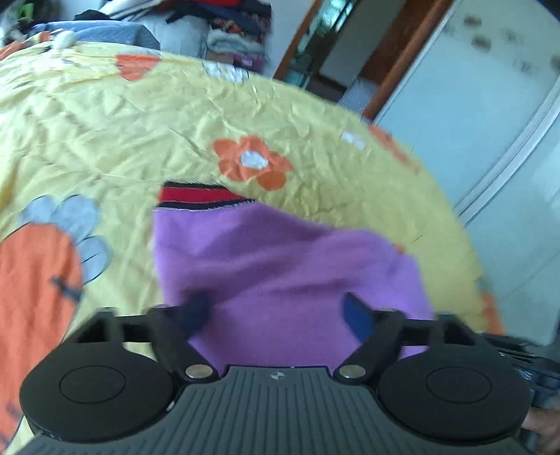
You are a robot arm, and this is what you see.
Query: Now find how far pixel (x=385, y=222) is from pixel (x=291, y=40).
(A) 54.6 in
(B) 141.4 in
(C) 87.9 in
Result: C
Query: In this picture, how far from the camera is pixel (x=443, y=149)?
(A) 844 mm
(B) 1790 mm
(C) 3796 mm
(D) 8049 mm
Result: A
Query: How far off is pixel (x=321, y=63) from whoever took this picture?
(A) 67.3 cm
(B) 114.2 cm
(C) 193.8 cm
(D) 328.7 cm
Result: D
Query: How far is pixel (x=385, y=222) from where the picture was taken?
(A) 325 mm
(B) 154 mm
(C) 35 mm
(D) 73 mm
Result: A
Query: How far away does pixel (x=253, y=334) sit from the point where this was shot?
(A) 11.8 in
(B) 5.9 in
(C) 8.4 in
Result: B
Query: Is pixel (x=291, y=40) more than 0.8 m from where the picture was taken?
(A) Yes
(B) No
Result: A
